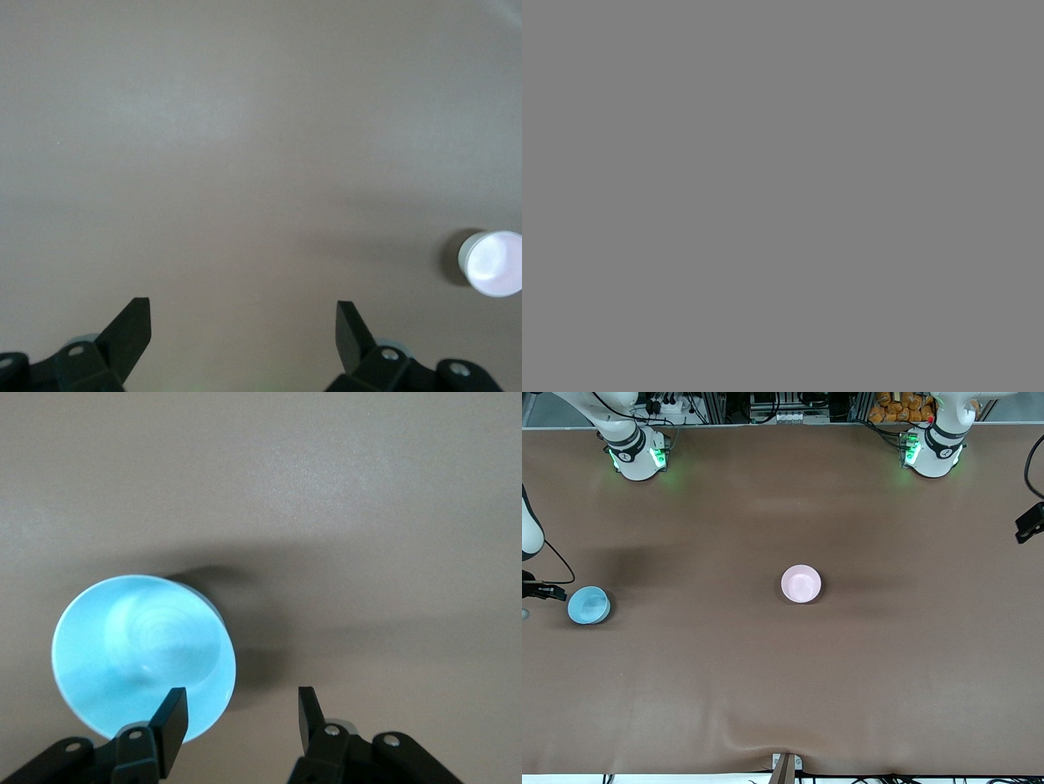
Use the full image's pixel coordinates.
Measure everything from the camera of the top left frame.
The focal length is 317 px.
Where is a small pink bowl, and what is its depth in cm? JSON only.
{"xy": [491, 264], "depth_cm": 58.9}
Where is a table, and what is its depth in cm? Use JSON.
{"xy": [243, 319], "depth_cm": 65.6}
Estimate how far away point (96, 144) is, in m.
0.621
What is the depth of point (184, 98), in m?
0.600
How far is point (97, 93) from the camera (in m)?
0.606
